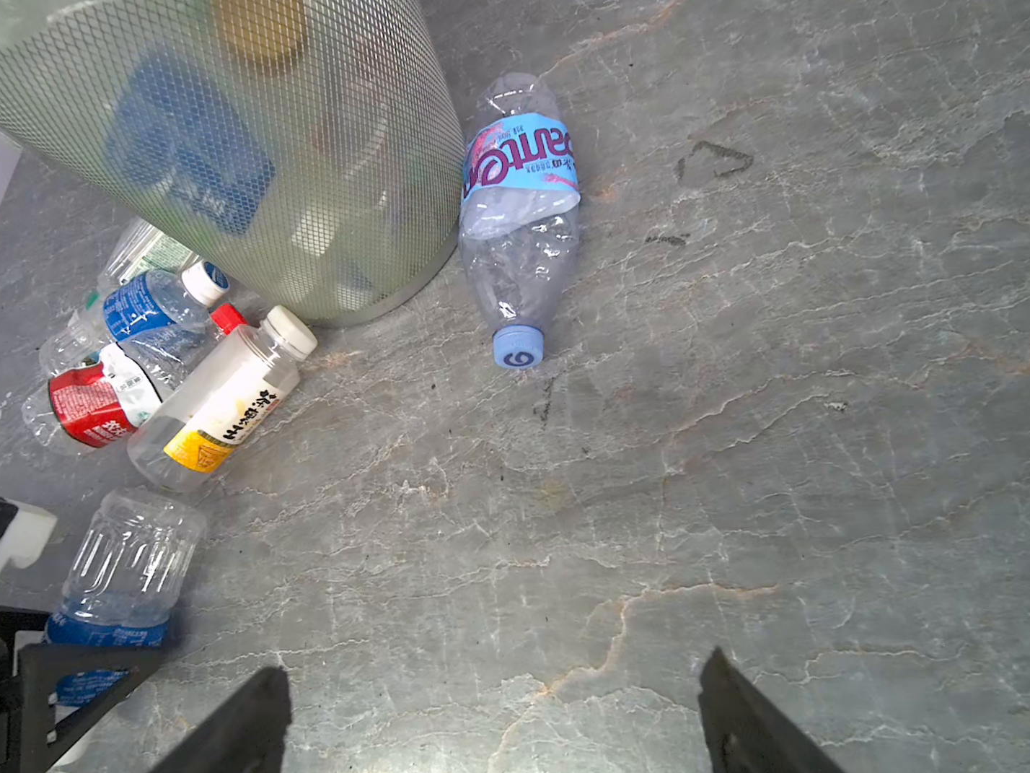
Of the two, the red-labelled bottle at [94, 405] and the pale-blue-labelled bottle at [518, 224], which one is farther back? Reply in plain English.

The farther one is the red-labelled bottle.

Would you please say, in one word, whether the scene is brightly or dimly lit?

Brightly

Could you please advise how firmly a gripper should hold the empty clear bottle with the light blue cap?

Gently, to avoid crushing it

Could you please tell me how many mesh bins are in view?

Just one

Which sits in front relative to the camera, the worktop at [769, 450] or the blue-labelled bottle at [146, 307]? Reply in plain English.

The worktop is nearer the lens.

how long is the yellow-labelled bottle at [222, 405]
Reply in plain English.

About 15.4 centimeters, I think.

